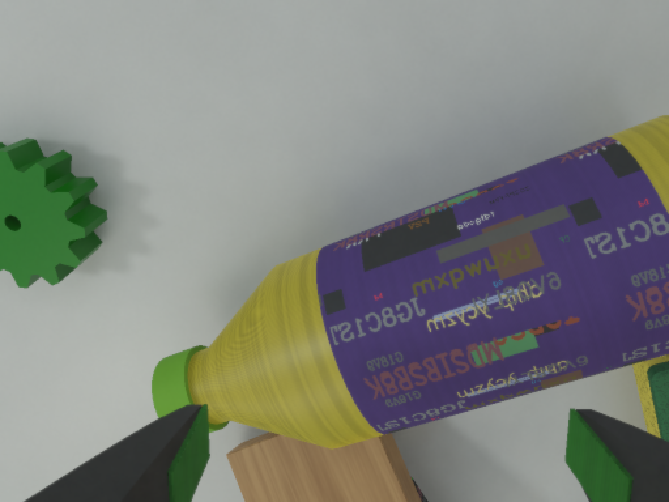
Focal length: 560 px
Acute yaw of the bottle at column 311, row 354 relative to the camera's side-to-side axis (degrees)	25
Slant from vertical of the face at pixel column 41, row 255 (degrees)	90
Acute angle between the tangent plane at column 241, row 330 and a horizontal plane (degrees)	67
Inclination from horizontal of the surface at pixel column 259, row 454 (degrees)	26
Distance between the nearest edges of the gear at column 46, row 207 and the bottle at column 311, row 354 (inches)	1.7
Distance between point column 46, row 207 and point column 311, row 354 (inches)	4.2
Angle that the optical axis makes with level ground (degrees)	65
